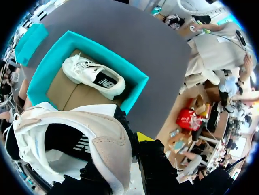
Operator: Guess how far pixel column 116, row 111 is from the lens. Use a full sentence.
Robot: Pixel column 116, row 111 appears at a camera distance of 0.119m.
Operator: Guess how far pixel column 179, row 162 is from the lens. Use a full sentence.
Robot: Pixel column 179, row 162 appears at a camera distance of 1.362m.
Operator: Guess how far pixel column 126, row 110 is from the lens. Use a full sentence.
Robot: Pixel column 126, row 110 appears at a camera distance of 0.231m.
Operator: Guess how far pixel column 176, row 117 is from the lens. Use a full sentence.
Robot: Pixel column 176, row 117 appears at a camera distance of 1.302m.
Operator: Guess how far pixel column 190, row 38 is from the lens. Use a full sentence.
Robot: Pixel column 190, row 38 appears at a camera distance of 1.243m.
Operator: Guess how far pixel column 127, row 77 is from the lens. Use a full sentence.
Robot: Pixel column 127, row 77 appears at a camera distance of 0.314m.
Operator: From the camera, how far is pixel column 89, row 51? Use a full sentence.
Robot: In this image, the depth of pixel column 89, row 51 is roughly 0.289m.
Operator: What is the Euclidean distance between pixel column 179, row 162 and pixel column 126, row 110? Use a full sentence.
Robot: The direct distance between pixel column 179, row 162 and pixel column 126, row 110 works out to 2.229m.
